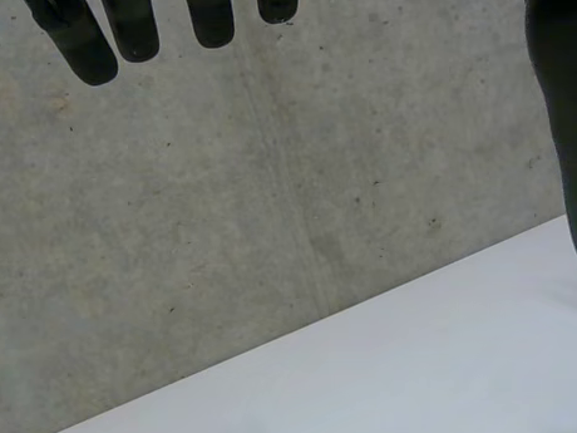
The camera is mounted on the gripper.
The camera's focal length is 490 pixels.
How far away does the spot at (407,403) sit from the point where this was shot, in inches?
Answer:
~19.3in
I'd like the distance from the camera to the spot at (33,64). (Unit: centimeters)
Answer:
~60.4cm
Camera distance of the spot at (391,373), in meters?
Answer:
~0.548m
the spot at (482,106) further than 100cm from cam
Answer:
No
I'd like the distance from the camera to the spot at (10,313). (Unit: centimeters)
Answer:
~63.6cm
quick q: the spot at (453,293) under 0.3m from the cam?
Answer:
No
